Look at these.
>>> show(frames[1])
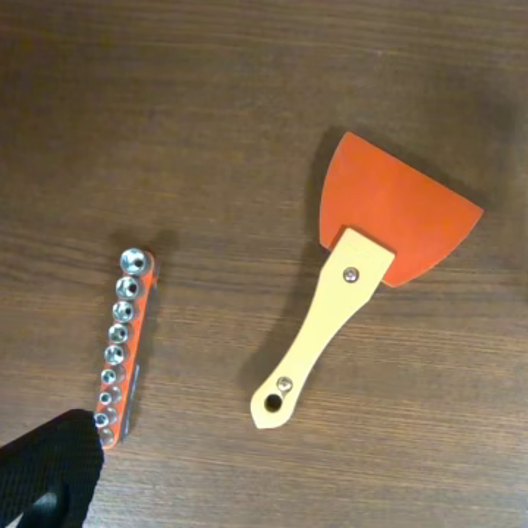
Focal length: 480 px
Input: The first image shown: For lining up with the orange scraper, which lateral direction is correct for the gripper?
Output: Right
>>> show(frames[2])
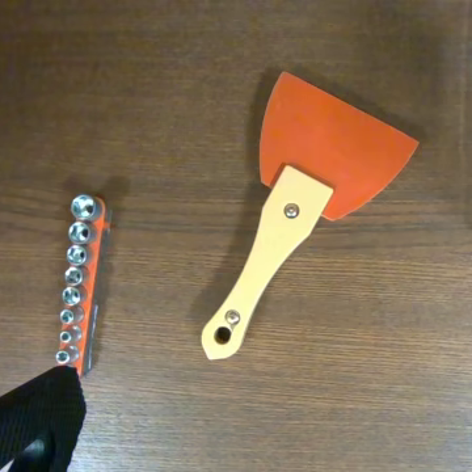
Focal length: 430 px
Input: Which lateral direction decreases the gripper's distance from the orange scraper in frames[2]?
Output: Right
